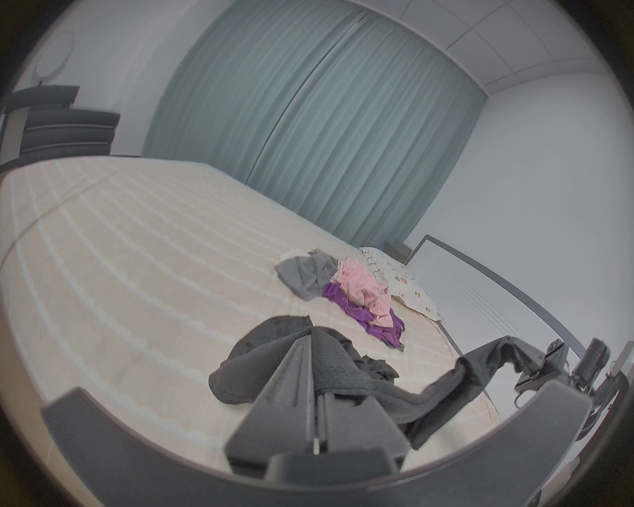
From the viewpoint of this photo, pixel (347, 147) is 5 feet away.
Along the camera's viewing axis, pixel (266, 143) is 5 feet out.
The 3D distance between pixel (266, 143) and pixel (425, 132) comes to 5 feet.
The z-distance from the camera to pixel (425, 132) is 4 feet.
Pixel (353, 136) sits 4 feet from the camera.
